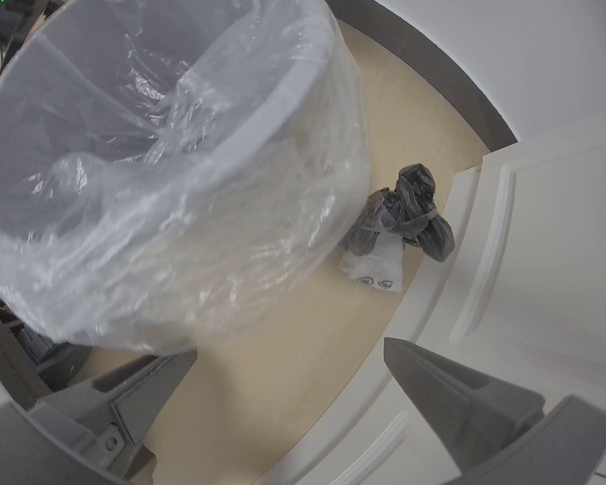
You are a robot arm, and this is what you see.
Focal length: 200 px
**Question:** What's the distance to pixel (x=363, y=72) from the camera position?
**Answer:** about 13.5 inches

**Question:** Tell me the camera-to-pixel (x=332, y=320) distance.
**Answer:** about 12.2 inches

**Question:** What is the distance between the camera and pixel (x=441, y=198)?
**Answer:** about 14.7 inches

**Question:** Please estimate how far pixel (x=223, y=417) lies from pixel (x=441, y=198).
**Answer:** about 22.4 inches

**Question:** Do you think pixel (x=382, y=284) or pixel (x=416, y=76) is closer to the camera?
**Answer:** pixel (x=382, y=284)

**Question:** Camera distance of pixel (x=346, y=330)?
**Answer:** about 12.4 inches

